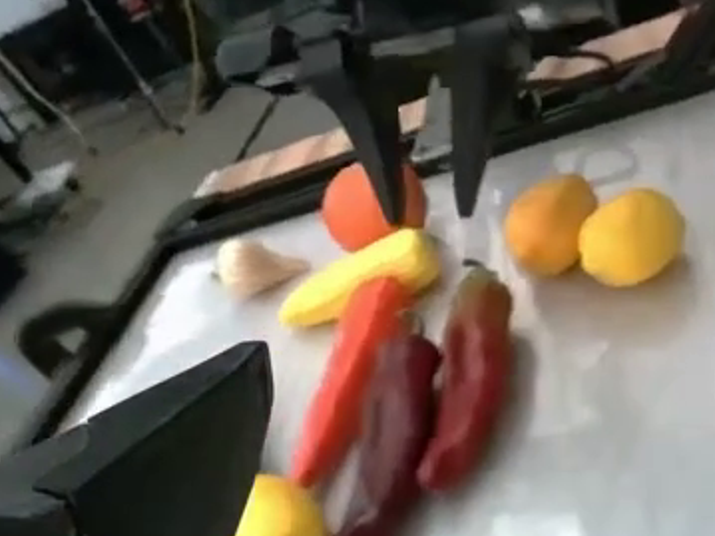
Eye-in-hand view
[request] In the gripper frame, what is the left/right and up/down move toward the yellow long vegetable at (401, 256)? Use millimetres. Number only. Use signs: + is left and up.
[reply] +34, -85
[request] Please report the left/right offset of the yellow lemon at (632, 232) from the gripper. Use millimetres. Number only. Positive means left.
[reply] -92
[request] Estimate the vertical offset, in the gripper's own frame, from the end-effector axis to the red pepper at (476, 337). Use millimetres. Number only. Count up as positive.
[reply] -95
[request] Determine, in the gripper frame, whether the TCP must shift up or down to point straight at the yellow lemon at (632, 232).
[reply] down
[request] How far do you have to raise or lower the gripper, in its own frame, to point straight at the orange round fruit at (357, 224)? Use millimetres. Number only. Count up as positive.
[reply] -75
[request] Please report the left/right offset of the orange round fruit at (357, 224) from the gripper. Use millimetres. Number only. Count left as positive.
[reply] +67
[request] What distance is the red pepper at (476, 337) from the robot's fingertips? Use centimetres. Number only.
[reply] 22.4
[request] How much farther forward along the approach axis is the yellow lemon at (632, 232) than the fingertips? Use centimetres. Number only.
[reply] 22.8
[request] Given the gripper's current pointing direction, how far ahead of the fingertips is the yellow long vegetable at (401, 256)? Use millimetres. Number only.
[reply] 299
